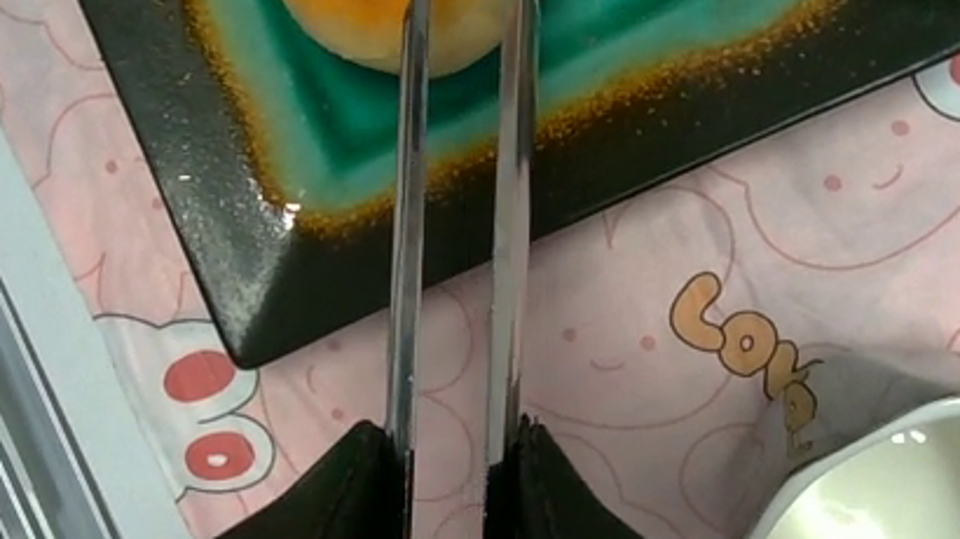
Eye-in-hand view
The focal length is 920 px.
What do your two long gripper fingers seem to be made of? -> Shiny metal
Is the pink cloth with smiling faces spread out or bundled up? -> Spread out
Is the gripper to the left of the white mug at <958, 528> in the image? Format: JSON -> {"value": true}
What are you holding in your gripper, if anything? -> I can't tell, because the tips of my fingers are out of view past the top edge, near a round pale and orange object.
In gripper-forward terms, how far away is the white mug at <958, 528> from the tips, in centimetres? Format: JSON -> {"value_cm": 2.9}
